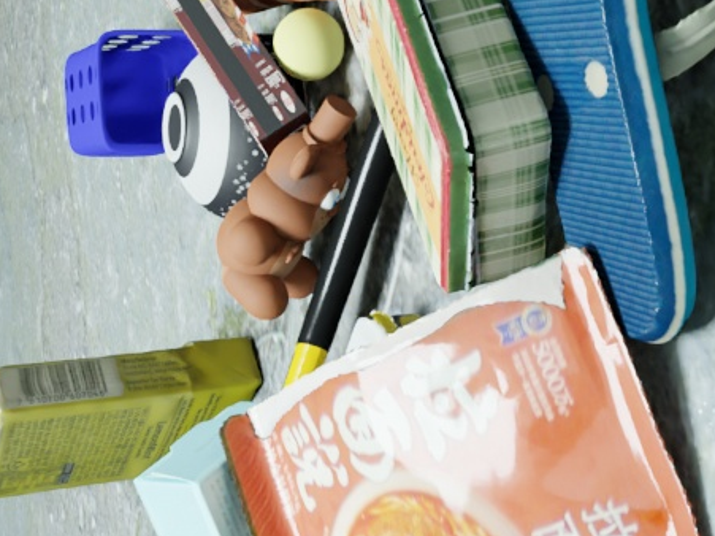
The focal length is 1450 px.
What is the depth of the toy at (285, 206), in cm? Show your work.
Edges: (328, 94), (258, 320)
Real span ≈ 13.3 cm
Span in pixels = √((328 - 258)² + (320 - 94)²) = 237 px
Distance = focal length × real span / span in pixels = 1450 × 13.3 / 237 = 81.4 cm
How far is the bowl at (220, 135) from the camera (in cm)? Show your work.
Edges: (172, 89), (242, 197)
Real span ≈ 8.1 cm
Span in pixels = √((242 - 172)² + (197 - 89)²) = 129 px
Distance = focal length × real span / span in pixels = 1450 × 8.1 / 129 = 91.0 cm
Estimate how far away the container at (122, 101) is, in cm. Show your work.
Edges: (69, 56), (196, 55)
Real span ≈ 9.2 cm
Span in pixels = √((196 - 69)² + (56 - 55)²) = 127 px
Distance = focal length × real span / span in pixels = 1450 × 9.2 / 127 = 105.0 cm
